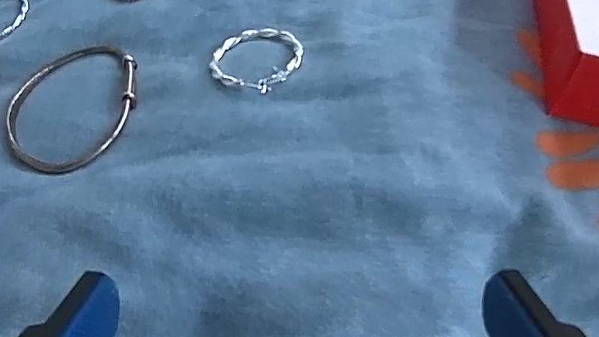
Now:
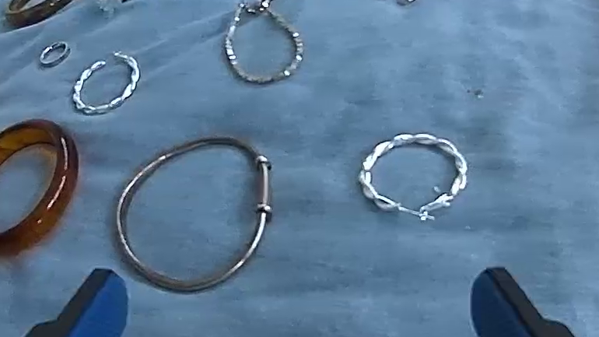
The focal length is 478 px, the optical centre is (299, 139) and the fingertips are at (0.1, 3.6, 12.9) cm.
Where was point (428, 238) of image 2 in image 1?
[267, 107]
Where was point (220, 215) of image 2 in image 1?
[92, 107]
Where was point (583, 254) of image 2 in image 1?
[410, 115]
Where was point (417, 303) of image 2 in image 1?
[258, 159]
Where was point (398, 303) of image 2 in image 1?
[242, 159]
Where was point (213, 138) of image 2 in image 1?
[88, 49]
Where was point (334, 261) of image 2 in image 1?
[185, 130]
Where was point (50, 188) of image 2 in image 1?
out of view
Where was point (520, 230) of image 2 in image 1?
[350, 97]
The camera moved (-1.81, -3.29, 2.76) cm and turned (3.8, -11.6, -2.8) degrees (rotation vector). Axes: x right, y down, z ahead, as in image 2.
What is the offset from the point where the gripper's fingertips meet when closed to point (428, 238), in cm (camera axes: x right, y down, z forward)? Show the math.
Match in image 1: (267, 107)
Lens distortion: small
Without the rotation = (267, 107) rotated by (-3.8, 11.6, 2.8) degrees = (365, 140)
Shift in y = 140 - 238 = -98 px
Pixels from centre = 140 - 139 = 1 px
Depth = (focal length × move down - pixels from centre × move ahead) / shift = (478 × (-3.29) - 1 × 2.76) / (-98) = (-1572.62 - 2.76) / (-98) = -1575.38 / (-98) = 16.1 cm
Right of the camera ≈ 4.5 cm
Down from the camera ≈ 3.4 cm
Offset = (right, down, depth) - fingertips = (4.5, 3.4, 16.1) - (0.1, 3.6, 12.9) = (4.4, -0.2, 3.2) cm
If I closed now, would that point be between the fingertips? no
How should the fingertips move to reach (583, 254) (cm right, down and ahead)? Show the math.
Match in image 1: (410, 115)
Lens distortion: too large to triangulate
Estimated depth ≈ 13.6 cm
Right of the camera ≈ 9.5 cm
Down from the camera ≈ 3.8 cm
Offset = (right, down, depth) - fingertips = (9.5, 3.8, 13.6) - (0.1, 3.6, 12.9) = (9.4, 0.2, 0.7) cm
If I closed now, would that point be between the fingertips? no
